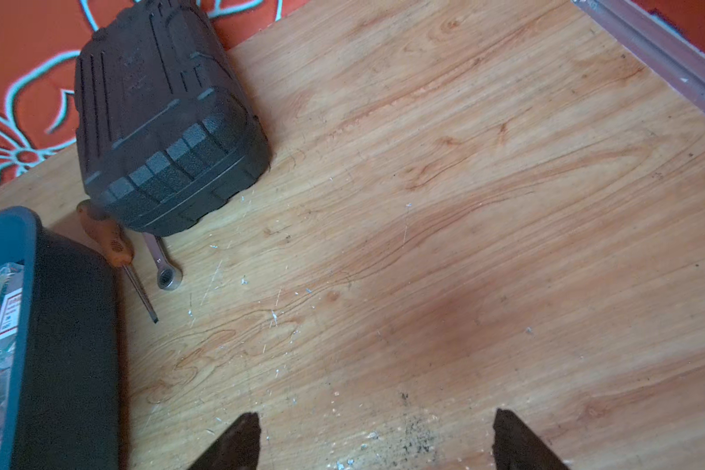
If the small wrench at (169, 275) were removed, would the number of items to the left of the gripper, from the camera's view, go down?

yes

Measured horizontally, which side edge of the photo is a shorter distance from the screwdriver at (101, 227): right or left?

left

